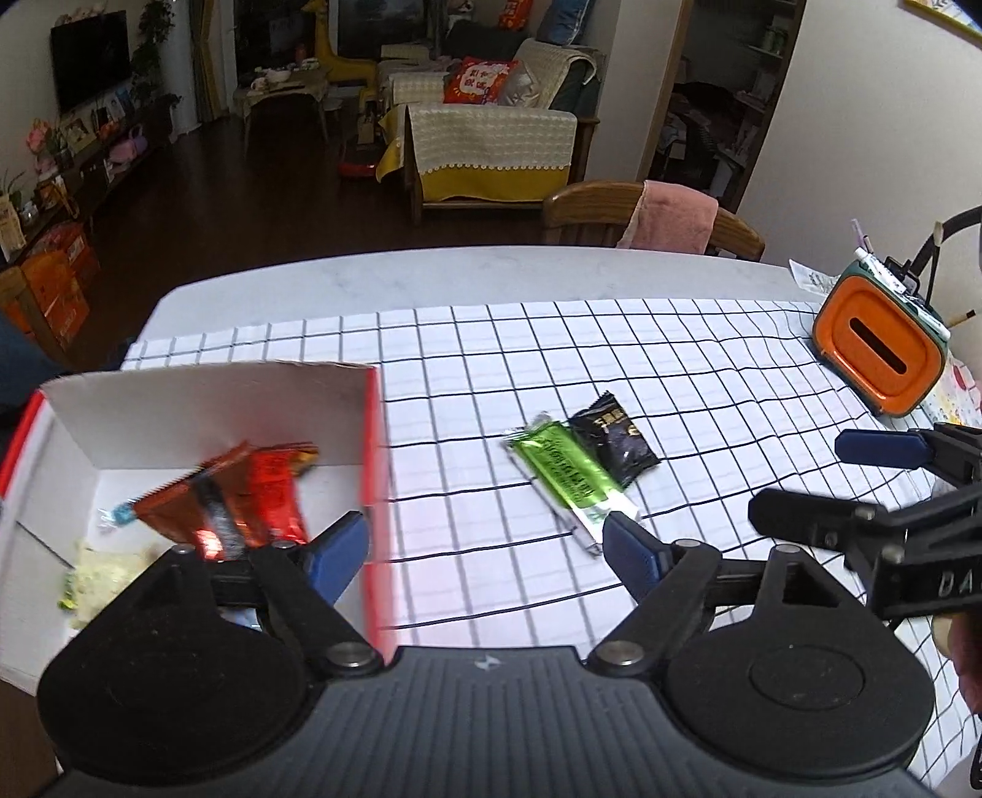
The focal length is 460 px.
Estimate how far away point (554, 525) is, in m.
0.33
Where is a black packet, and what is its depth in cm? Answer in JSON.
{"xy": [614, 439], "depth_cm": 34.7}
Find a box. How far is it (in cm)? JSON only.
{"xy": [375, 442], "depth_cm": 24.2}
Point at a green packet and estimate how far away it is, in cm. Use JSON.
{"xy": [568, 470], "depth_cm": 33.6}
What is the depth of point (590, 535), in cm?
31.1
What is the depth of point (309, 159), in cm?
241.5
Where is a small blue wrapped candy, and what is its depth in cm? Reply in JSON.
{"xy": [117, 513], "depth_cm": 27.2}
